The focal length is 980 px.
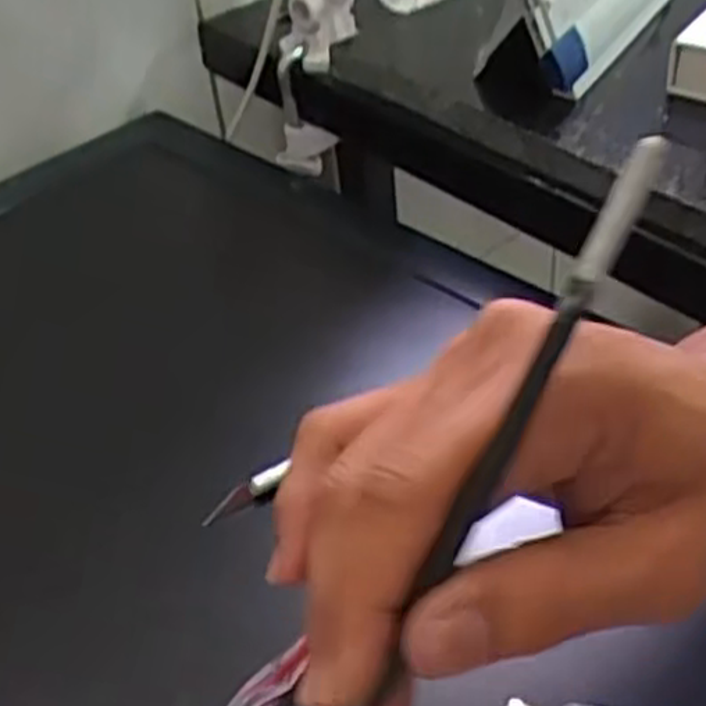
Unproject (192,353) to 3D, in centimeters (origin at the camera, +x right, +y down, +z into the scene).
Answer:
(-9.9, 0.1, 62.9)

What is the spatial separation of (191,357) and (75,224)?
0.102m

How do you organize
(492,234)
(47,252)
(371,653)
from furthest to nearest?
(47,252) → (492,234) → (371,653)

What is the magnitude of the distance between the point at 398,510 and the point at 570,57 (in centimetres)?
37.2

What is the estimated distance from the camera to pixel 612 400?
208 mm

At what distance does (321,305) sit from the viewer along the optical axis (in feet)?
1.978

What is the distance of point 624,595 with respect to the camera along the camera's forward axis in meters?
0.212

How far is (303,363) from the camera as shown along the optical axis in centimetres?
63.9

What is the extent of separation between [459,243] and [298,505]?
0.305 m

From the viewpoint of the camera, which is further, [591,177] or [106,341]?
[106,341]

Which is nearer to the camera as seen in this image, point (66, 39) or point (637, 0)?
point (637, 0)

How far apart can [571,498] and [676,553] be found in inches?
1.07

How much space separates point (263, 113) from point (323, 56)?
67 millimetres

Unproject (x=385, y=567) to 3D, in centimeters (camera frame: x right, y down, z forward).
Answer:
(0.7, 4.4, 20.0)

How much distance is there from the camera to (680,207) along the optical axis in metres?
0.435

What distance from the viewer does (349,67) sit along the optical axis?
576 mm

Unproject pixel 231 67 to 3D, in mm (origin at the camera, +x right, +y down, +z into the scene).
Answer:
(-75, -179, 647)

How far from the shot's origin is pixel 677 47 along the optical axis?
0.497 m

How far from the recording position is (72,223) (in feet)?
1.982

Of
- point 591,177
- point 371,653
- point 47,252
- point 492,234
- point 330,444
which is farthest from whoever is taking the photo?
point 47,252

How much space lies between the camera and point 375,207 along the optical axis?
1.885 ft

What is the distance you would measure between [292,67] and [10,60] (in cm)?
17.6

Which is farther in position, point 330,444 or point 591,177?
point 591,177
